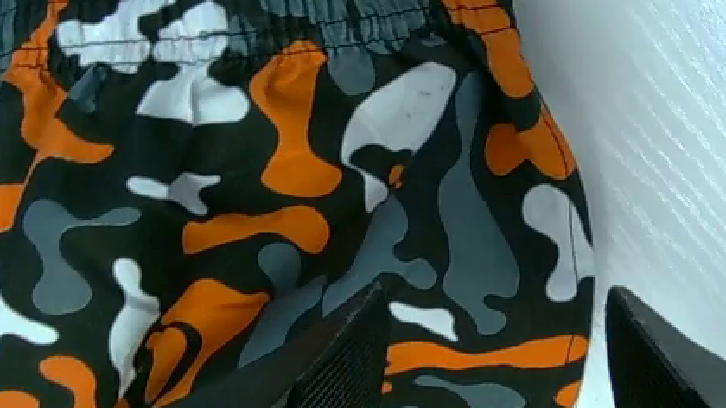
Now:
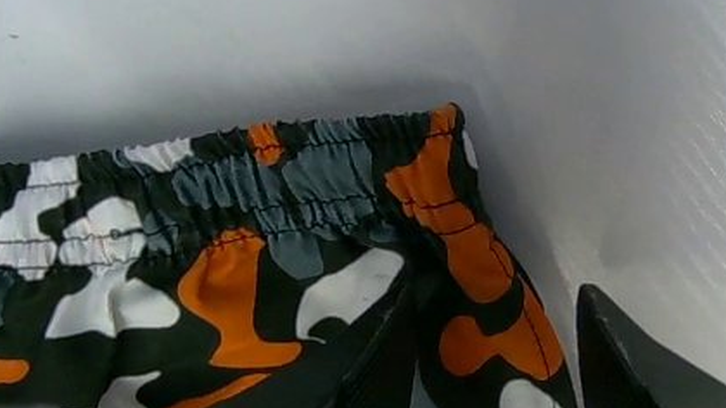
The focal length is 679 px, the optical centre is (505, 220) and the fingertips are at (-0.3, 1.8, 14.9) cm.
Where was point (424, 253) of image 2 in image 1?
[467, 55]
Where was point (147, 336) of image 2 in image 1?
[217, 130]
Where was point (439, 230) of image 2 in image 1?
[482, 29]
